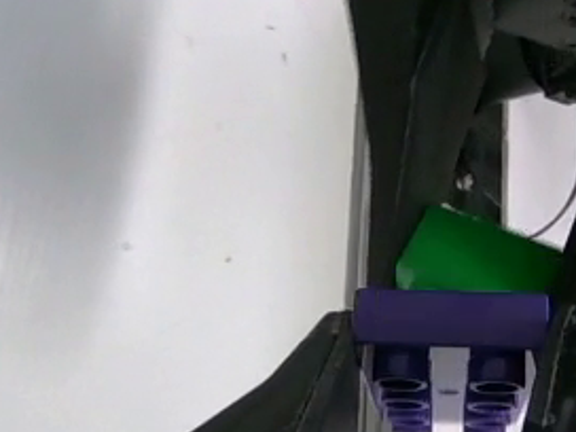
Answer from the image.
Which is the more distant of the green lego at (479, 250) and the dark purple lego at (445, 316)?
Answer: the green lego
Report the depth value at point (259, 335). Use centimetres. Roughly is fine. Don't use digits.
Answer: thirty-eight centimetres
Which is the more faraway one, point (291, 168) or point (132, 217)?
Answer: point (291, 168)
